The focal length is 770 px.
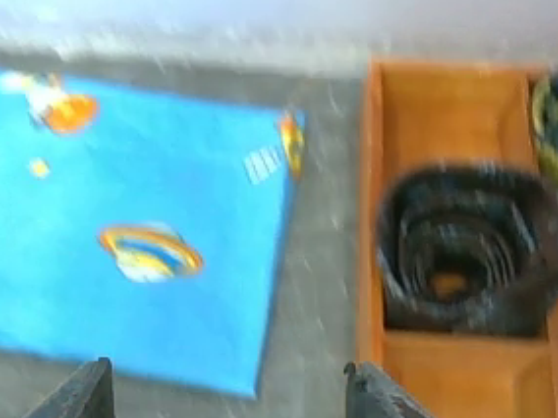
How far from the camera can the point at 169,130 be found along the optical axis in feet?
1.551

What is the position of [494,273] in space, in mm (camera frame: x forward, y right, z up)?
(400, 111, -34)

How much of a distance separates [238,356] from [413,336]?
0.093m

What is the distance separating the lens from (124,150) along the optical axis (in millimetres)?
462

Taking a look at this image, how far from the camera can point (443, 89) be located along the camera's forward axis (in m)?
0.468

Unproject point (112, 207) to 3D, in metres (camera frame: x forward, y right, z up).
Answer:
(0.441, -0.096, 0.001)

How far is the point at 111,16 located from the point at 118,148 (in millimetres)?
88

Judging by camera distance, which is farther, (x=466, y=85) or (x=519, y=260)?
(x=466, y=85)

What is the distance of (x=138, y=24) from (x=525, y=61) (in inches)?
9.63

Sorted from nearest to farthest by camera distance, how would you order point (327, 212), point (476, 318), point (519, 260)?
point (476, 318)
point (519, 260)
point (327, 212)

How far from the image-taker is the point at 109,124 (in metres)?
0.471

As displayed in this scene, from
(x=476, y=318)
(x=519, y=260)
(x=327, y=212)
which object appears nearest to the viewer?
(x=476, y=318)

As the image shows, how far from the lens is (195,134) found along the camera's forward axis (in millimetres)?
472

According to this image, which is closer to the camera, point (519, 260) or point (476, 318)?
point (476, 318)

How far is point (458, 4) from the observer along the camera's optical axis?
18.48 inches

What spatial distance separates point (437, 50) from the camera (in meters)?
0.498

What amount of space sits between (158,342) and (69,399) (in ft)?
0.944

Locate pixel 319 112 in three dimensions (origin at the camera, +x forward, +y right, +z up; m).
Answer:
(0.495, 0.025, 0.059)

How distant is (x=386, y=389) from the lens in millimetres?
126

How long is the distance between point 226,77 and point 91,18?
0.092 m

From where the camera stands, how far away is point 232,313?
1.351ft

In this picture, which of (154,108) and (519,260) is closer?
(519,260)

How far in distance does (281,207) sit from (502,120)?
0.480 ft
